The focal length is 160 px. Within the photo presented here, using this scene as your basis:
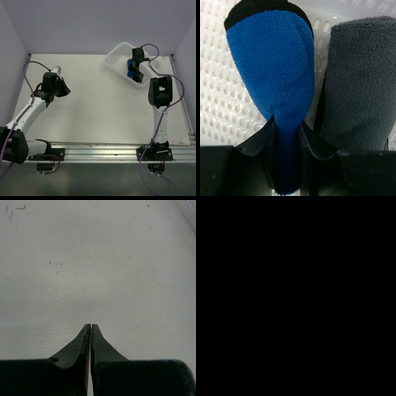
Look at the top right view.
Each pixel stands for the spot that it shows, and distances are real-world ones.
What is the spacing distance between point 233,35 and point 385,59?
11.3 centimetres

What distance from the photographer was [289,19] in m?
0.12

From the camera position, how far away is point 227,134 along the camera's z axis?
0.627 ft

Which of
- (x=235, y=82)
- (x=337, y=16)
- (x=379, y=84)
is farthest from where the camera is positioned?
(x=235, y=82)

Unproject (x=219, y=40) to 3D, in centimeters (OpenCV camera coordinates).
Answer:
(-8.4, -6.2, 16.8)

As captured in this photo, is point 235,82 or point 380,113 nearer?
point 380,113

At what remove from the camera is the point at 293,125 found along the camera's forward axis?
0.12 metres

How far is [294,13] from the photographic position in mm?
123

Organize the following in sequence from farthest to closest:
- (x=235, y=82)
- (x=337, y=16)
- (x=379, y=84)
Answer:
1. (x=235, y=82)
2. (x=337, y=16)
3. (x=379, y=84)

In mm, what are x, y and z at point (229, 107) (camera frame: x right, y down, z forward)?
(-80, 11, 183)

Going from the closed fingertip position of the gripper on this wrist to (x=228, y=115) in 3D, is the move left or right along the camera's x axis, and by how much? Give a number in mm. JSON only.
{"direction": "left", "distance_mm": 72}

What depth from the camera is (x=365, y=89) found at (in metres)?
0.11

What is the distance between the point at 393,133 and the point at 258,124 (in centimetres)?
14.1

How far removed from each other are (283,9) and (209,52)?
102 mm

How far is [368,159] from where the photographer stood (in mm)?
33

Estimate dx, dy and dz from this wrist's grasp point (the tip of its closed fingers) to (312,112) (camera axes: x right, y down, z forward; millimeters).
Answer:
(26, -5, 20)

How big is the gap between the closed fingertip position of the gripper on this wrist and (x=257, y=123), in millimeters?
49

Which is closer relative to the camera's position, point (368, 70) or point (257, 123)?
point (368, 70)

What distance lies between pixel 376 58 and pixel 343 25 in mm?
34

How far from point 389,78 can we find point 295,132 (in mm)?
73

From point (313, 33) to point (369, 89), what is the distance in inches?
3.04

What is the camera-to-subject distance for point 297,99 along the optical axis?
4.73 inches

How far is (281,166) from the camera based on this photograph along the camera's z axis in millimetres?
111

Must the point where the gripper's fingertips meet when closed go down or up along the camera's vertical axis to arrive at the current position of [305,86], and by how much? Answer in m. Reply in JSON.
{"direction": "up", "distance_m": 0.029}

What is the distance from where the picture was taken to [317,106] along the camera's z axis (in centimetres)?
16.6

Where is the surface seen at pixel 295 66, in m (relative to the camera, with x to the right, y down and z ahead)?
(-0.002, -0.023, 0.120)
